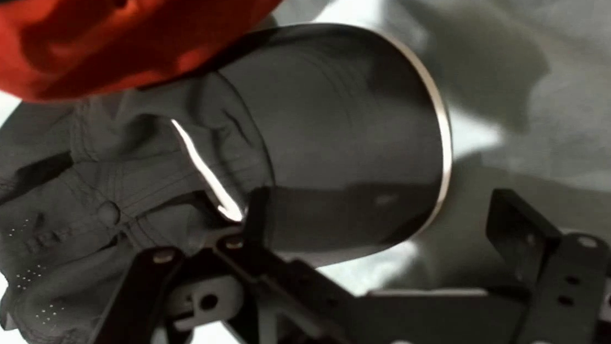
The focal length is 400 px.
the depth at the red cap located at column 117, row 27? Looks like 10.9 cm.
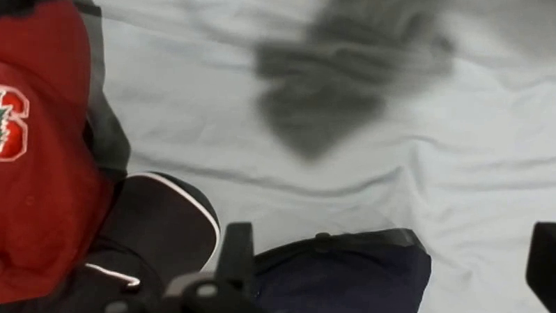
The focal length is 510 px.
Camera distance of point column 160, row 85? It's roughly 49.5 cm from the lens.
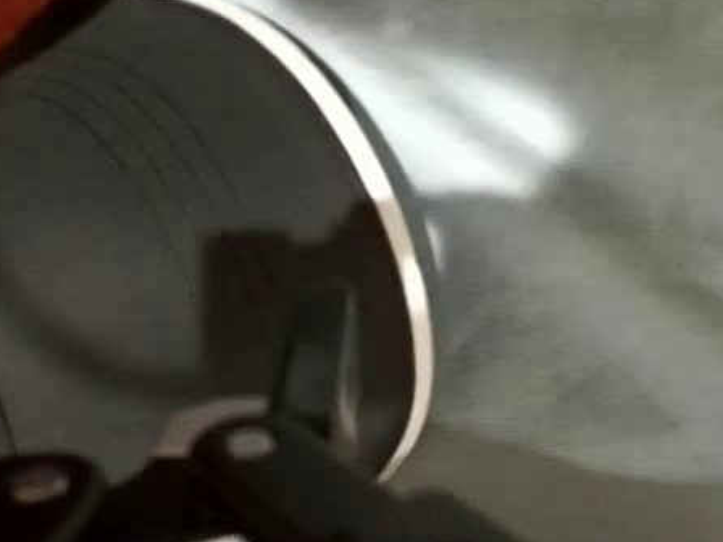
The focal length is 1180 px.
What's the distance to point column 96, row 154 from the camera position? I'd say 21.1 cm.
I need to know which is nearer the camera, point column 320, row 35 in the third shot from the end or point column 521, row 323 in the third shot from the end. The nearer one is point column 521, row 323 in the third shot from the end.
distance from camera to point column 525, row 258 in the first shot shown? I'd estimate 13.5 cm.
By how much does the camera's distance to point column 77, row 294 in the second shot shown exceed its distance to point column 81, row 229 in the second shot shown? 9.2 cm, approximately.
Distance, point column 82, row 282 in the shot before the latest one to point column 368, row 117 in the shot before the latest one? It's about 32.6 cm.
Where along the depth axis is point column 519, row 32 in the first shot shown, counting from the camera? That's 16.3 cm.
